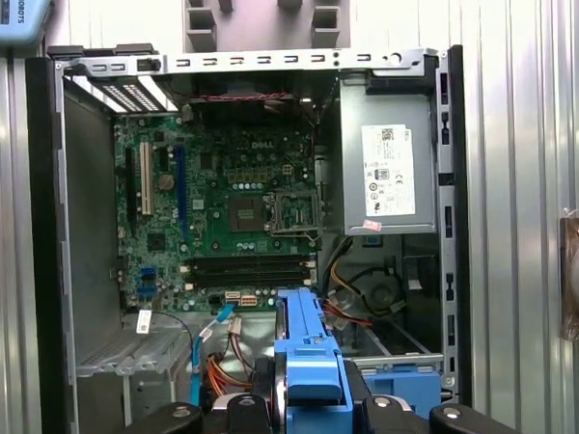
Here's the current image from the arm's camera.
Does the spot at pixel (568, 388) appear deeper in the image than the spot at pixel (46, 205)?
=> yes
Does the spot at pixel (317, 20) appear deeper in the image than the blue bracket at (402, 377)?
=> yes
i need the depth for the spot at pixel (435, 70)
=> 12.7 inches
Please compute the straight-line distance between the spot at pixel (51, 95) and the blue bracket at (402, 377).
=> 14.7 inches
